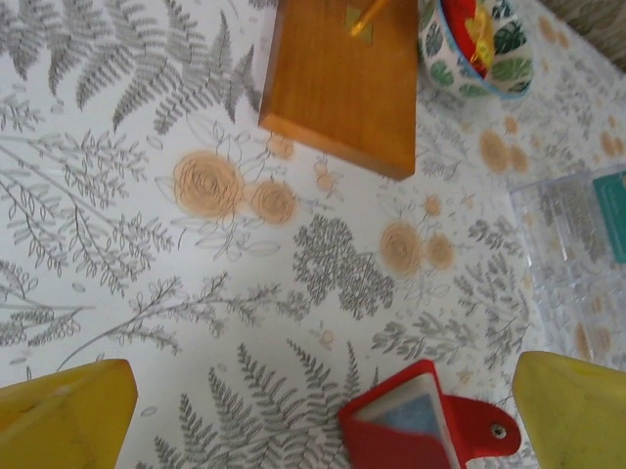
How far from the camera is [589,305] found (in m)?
0.409

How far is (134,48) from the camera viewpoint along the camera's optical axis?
21.3 cm

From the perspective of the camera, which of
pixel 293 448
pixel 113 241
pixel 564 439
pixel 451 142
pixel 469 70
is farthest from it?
pixel 451 142

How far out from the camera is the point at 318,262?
246 mm

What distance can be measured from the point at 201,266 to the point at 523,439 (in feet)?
0.979

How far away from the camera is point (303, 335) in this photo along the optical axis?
0.753ft

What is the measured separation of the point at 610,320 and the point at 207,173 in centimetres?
46.8

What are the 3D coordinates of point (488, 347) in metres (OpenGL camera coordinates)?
(0.142, -0.093, -0.313)

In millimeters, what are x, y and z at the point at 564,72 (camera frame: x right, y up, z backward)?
(335, 219, -508)

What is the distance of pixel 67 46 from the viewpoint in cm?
19.5

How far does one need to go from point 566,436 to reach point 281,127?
21.2 cm

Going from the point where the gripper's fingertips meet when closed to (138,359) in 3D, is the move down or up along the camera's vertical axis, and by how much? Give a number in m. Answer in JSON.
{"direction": "down", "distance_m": 0.025}

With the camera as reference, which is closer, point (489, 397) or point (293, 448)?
point (293, 448)

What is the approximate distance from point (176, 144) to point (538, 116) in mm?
418

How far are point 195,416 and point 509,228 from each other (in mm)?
317

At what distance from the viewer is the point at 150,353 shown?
185 mm

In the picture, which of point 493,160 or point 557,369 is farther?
point 493,160

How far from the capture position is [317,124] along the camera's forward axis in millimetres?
248

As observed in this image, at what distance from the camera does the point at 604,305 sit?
1.408 ft

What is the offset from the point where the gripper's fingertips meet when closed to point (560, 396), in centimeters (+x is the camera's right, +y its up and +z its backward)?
(4.8, 0.1, 1.7)

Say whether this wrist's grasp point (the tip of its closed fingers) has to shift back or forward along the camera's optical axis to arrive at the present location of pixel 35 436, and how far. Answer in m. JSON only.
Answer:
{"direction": "back", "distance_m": 0.030}

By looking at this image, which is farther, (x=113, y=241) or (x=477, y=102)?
(x=477, y=102)

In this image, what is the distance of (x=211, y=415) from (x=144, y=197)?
118 mm

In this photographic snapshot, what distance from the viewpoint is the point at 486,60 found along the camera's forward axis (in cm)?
31.0

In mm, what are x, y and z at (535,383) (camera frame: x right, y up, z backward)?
(49, -34, -85)

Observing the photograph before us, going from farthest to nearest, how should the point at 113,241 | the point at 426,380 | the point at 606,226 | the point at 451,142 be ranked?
the point at 606,226 > the point at 451,142 > the point at 426,380 > the point at 113,241

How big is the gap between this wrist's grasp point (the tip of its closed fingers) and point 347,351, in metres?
0.156
